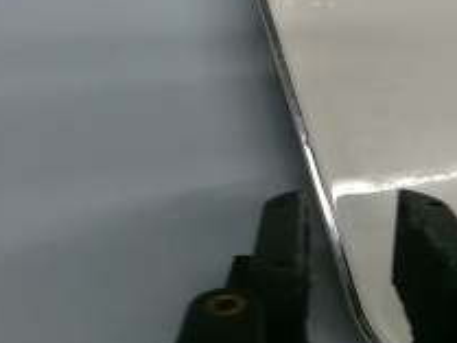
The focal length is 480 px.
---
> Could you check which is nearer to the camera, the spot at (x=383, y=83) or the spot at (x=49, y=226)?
The spot at (x=49, y=226).
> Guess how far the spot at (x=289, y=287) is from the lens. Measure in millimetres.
71 mm.
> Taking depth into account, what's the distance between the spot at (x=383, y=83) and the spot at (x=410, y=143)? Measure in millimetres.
23 mm.
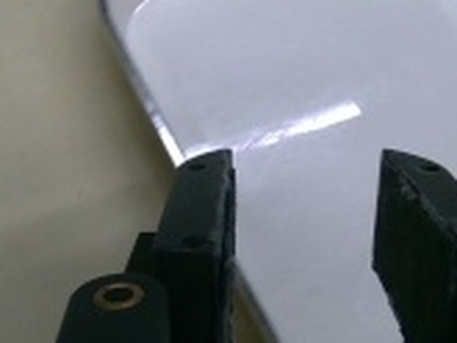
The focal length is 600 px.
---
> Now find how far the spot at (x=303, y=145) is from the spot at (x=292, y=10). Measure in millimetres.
56 mm.
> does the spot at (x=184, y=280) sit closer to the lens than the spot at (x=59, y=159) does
Yes.
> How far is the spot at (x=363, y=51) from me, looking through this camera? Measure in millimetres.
209 mm.
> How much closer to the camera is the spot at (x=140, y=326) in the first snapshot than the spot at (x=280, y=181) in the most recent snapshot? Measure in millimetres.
49 mm.
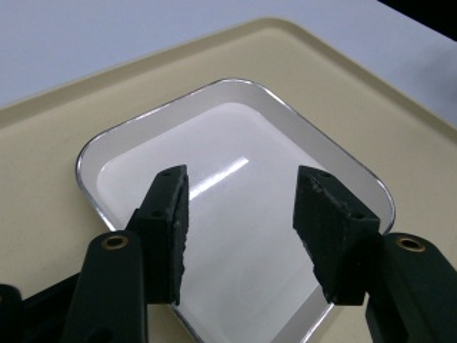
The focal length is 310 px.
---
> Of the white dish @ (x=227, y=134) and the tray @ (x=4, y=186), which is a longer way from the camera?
The white dish.
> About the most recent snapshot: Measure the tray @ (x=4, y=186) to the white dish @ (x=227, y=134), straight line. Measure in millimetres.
148 mm.
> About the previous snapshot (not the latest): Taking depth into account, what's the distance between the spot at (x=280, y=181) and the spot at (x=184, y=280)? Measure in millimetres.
103 mm.
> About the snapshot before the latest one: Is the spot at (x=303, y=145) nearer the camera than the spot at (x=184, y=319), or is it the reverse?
The spot at (x=184, y=319).
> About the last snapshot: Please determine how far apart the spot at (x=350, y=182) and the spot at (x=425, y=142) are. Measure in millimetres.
102 mm.
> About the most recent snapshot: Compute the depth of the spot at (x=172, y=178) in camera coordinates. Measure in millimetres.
96 mm.
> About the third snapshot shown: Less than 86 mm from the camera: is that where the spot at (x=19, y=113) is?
No.
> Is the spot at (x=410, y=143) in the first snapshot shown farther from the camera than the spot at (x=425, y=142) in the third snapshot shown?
No.
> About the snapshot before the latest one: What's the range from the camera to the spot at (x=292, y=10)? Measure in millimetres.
210 mm.
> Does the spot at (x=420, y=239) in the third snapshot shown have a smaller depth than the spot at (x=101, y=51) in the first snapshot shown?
Yes.
